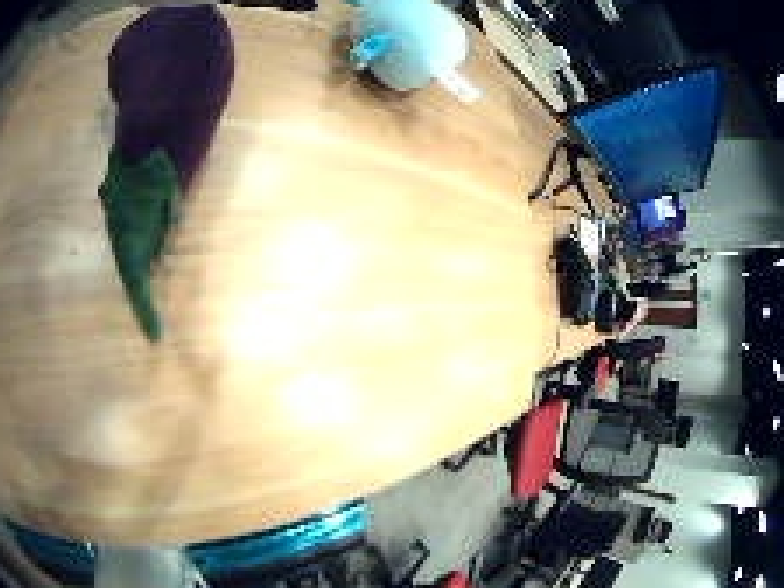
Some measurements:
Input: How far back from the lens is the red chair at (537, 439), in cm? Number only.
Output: 97.9
